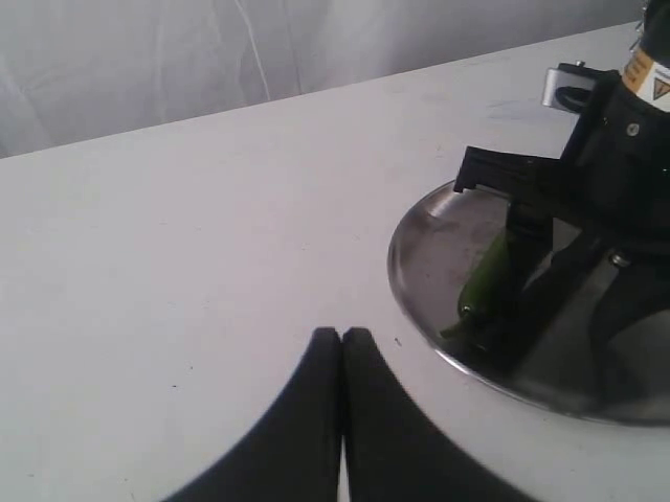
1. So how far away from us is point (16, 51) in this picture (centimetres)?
64.4
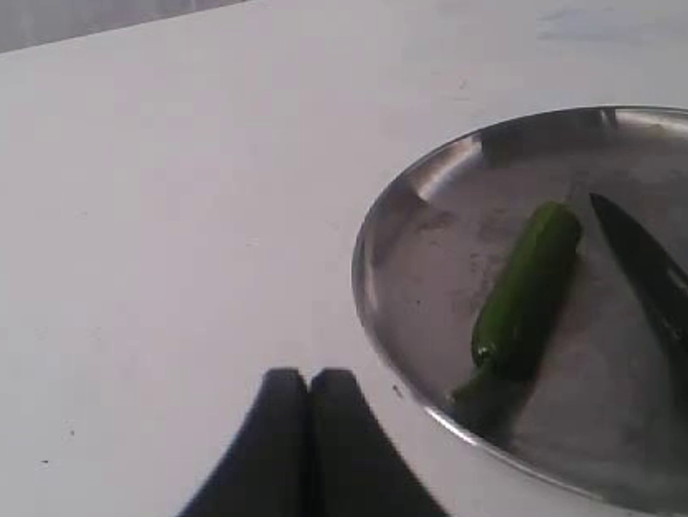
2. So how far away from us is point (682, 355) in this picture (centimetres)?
31.9
